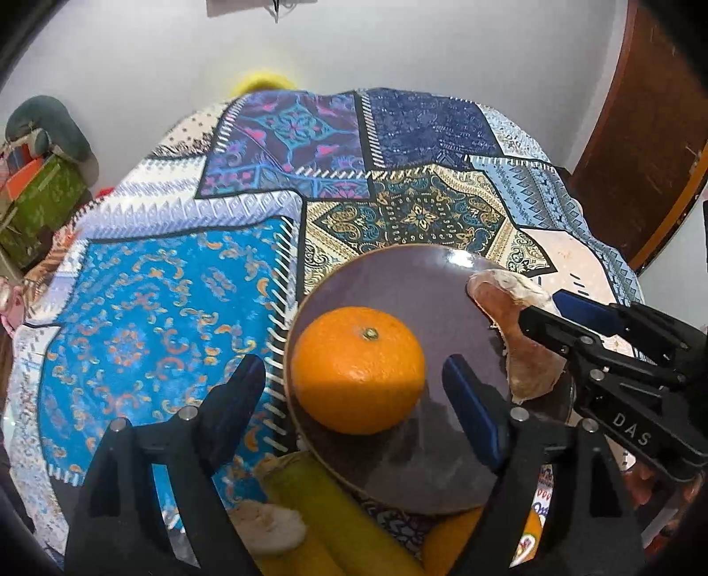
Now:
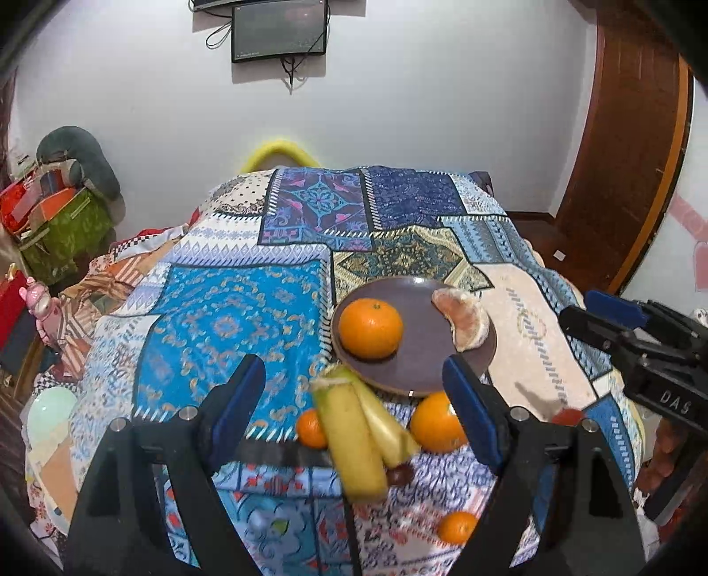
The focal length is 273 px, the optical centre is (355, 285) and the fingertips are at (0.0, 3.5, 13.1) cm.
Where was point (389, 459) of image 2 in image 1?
out of view
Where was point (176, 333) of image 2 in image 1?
[66, 362]
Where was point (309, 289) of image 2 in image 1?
[255, 273]
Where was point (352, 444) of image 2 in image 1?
out of view
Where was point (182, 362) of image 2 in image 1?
[74, 411]
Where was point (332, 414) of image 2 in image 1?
out of view
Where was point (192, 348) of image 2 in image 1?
[82, 388]
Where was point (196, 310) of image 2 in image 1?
[93, 318]
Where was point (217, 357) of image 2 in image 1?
[113, 404]
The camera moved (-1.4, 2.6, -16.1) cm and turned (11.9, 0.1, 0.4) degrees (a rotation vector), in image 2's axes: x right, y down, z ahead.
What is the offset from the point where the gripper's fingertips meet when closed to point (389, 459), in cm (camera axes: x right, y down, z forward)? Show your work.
Same point in image 1: out of view, so can't triangulate
Depth ≈ 19.1 cm
Right of the camera ≈ 2.8 cm
Down from the camera ≈ 14.3 cm
From the fingertips = (right, down, depth) − fingertips = (2.8, 14.3, 19.1) − (0.0, 3.5, 13.1) = (2.8, 10.8, 6.0) cm
Between the fingers? no
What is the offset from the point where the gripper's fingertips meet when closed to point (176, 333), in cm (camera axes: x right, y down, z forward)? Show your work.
Same point in image 1: (66, 362)
Lens distortion: too large to triangulate
Depth ≈ 25.2 cm
Right of the camera ≈ -19.8 cm
Down from the camera ≈ 5.3 cm
From the fingertips = (right, down, depth) − fingertips = (-19.8, 5.3, 25.2) − (0.0, 3.5, 13.1) = (-19.8, 1.8, 12.1) cm
Between the fingers? no
